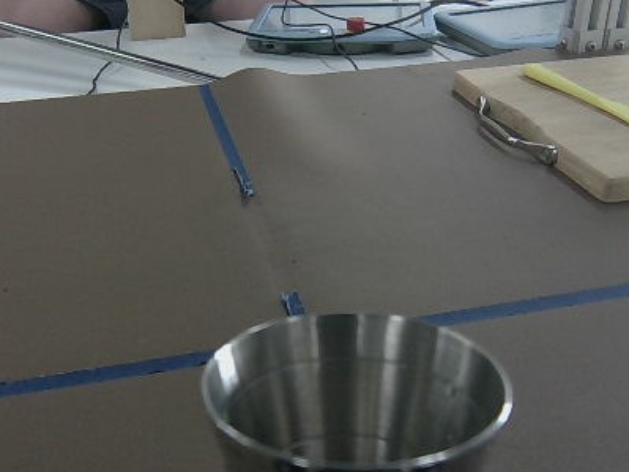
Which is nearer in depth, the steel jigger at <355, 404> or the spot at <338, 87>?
steel jigger at <355, 404>
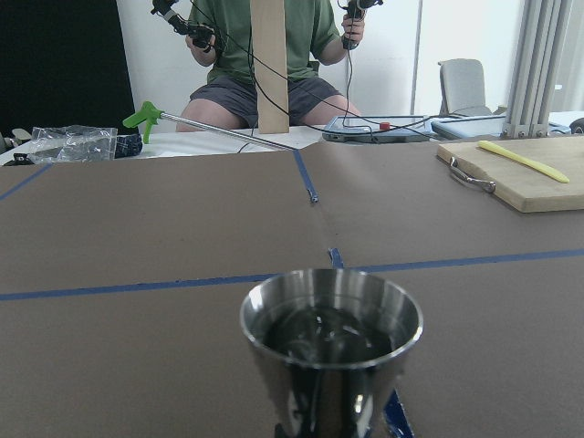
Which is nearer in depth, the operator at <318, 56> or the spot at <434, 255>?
spot at <434, 255>
